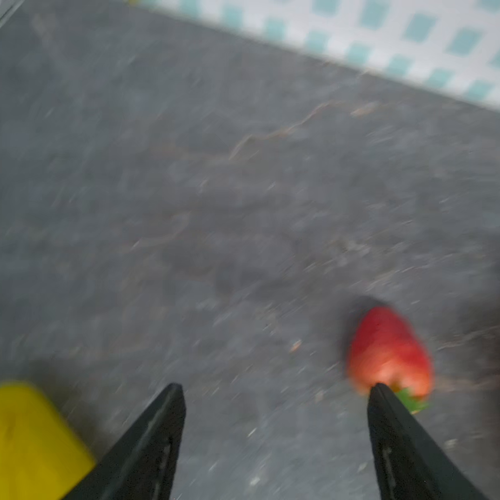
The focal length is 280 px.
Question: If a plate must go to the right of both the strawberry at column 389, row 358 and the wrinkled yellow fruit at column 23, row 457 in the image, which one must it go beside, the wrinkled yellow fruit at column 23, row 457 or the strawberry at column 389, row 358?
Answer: the strawberry

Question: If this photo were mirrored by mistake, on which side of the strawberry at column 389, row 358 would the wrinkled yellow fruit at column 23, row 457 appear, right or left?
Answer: right

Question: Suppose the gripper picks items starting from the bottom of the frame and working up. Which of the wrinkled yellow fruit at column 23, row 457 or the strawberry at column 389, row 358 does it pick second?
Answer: the strawberry

